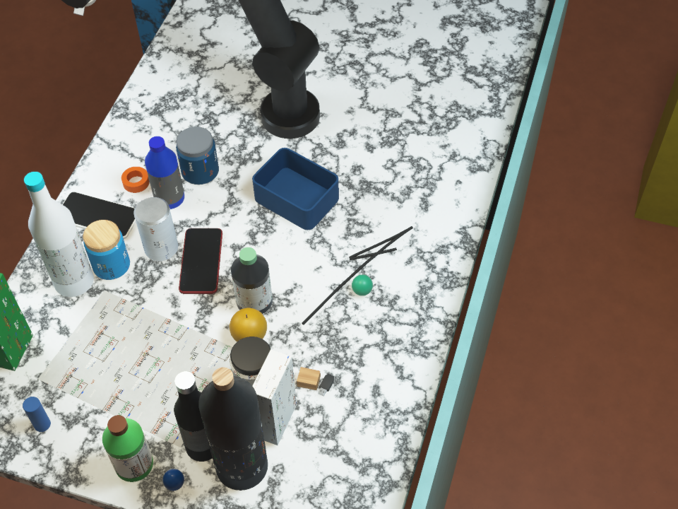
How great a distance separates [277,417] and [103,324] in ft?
1.368

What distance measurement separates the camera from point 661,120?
304.4 cm

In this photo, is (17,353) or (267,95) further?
(267,95)

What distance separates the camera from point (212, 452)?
160.9 centimetres

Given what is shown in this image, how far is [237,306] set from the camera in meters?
1.894

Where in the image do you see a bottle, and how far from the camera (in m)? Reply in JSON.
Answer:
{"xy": [164, 172], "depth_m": 1.943}

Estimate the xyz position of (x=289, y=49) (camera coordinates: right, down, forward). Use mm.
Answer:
(-96, -397, 1976)

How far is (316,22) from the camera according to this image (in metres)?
2.342

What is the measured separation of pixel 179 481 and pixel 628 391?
155.0 centimetres

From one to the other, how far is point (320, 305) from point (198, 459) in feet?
1.206

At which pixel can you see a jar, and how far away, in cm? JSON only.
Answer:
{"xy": [197, 155], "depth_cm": 199.5}

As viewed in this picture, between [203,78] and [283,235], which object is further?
[203,78]

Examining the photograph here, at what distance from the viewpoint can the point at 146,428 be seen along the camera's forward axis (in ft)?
5.760

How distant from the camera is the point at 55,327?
1876 mm

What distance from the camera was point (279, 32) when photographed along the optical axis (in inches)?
76.91

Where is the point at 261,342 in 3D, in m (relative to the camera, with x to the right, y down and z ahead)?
(-0.129, 0.147, 1.705)

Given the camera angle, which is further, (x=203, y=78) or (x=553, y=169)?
(x=553, y=169)

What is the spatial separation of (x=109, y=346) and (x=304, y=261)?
1.296ft

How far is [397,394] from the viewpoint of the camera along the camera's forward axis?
1789 mm
